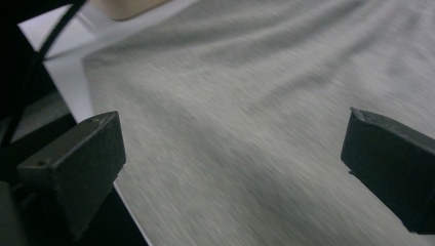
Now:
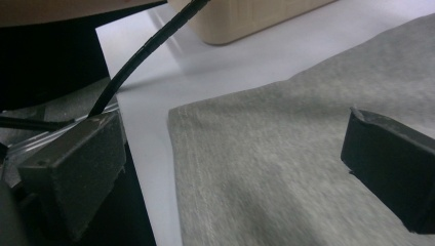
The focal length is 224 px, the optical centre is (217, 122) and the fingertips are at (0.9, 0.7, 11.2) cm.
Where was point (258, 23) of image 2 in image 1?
[150, 1]
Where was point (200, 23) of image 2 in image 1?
[105, 3]
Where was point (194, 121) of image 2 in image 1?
[100, 61]
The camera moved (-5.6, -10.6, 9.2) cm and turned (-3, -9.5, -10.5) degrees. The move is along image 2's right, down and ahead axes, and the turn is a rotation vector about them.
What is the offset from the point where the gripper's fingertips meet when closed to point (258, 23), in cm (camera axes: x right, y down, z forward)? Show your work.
Same point in image 1: (150, 1)
Lens distortion: small
Without the rotation = (150, 1) rotated by (3, 9.5, 10.5) degrees = (211, -18)
Parallax in x = 211 - 258 = -47 px
Pixels from centre = 211 - 217 = -6 px
Depth = (focal length · move right - pixels from centre · move ahead) / parallax = (224 · (-5.6) - (-6) · 9.2) / (-47) = (-1254.4 - (-55.2)) / (-47) = -1199.2 / (-47) = 25.5 cm
Right of the camera ≈ 4.6 cm
Down from the camera ≈ -11.5 cm
From the fingertips = (right, down, depth) - fingertips = (4.6, -11.5, 25.5) - (0.9, 0.7, 11.2) = (3.7, -12.2, 14.3) cm
Is that point where the fingertips would close? no
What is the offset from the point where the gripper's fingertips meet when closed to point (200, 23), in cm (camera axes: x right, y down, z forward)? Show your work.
Same point in image 1: (105, 3)
Lens distortion: small
Without the rotation = (105, 3) rotated by (3, 9.5, 10.5) degrees = (169, -20)
Parallax in y = -20 - 23 = -43 px
Pixels from centre = -20 - 122 = -142 px
Depth = (focal length · move down - pixels from centre · move ahead) / parallax = (224 · (-10.6) - (-142) · 9.2) / (-43) = (-2374.4 - (-1306.4)) / (-43) = -1068 / (-43) = 24.8 cm
Right of the camera ≈ -1.8 cm
Down from the camera ≈ -11.1 cm
From the fingertips = (right, down, depth) - fingertips = (-1.8, -11.1, 24.8) - (0.9, 0.7, 11.2) = (-2.7, -11.8, 13.6) cm
Is that point where the fingertips would close? no
